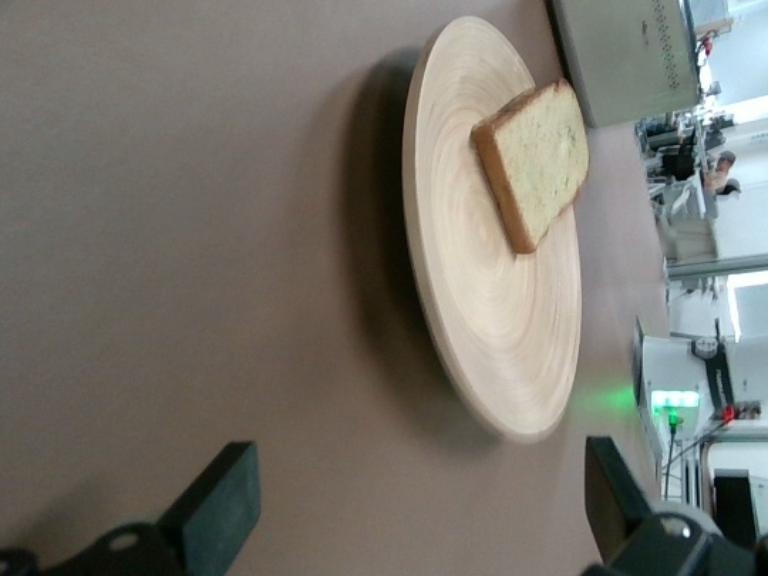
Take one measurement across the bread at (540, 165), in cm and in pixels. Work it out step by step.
Actual span ≈ 11.1 cm
Endpoints: (516, 97), (558, 213)
Span in the image = √((558 - 516)² + (213 - 97)²) = 123 px
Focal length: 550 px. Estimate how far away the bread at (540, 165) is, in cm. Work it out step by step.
Depth = focal length × actual span / span in the image = 550 × 11.1 / 123 = 49.6 cm
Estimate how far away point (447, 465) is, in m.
0.347
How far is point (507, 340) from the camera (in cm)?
41.6
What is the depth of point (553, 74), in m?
0.783
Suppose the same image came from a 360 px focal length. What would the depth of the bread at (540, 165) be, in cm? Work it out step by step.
Depth = focal length × actual span / span in the image = 360 × 11.1 / 123 = 32.5 cm
